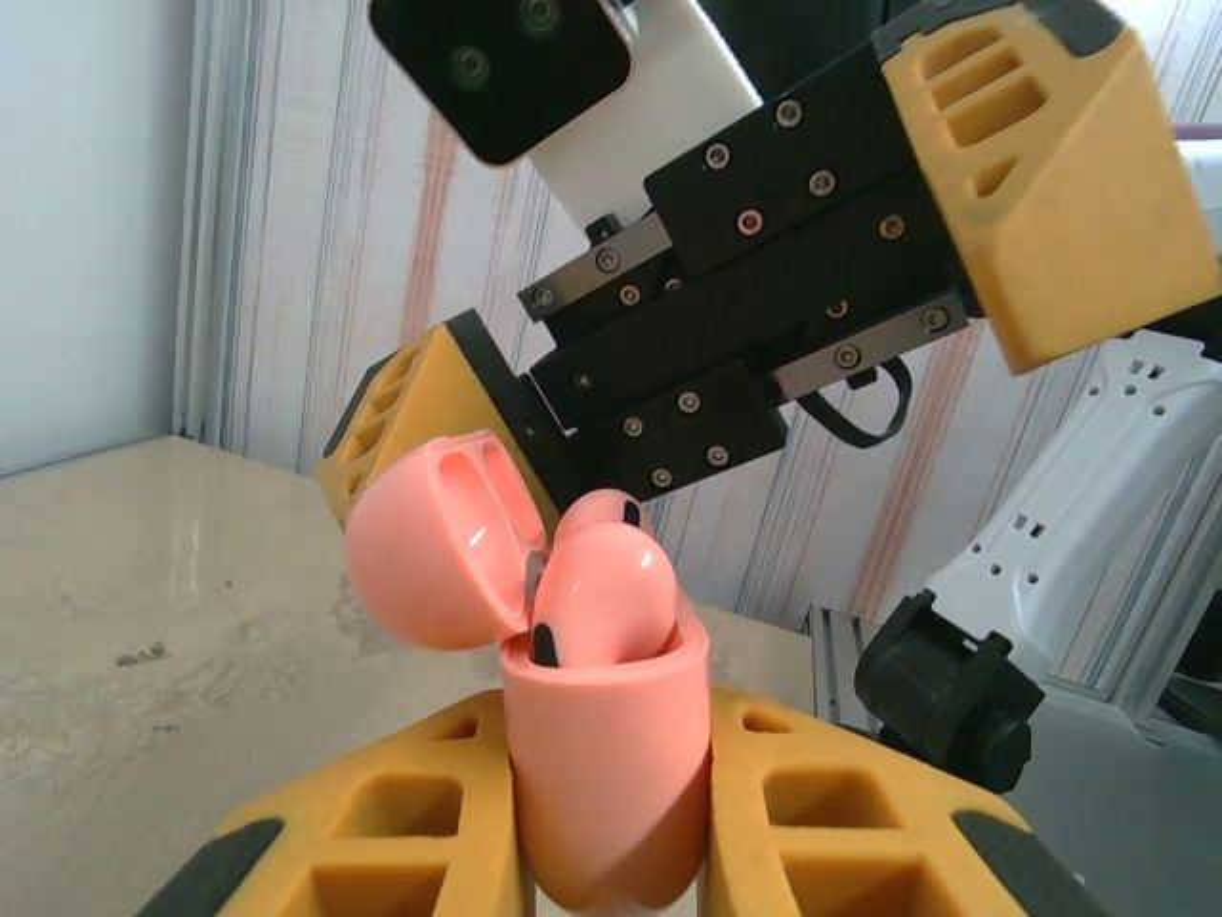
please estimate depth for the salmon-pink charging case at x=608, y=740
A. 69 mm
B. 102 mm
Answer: A
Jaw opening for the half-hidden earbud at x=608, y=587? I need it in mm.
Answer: 14 mm
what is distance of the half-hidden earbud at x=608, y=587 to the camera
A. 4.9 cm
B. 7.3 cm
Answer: B
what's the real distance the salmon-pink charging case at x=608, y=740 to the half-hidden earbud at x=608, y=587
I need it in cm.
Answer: 1.4 cm
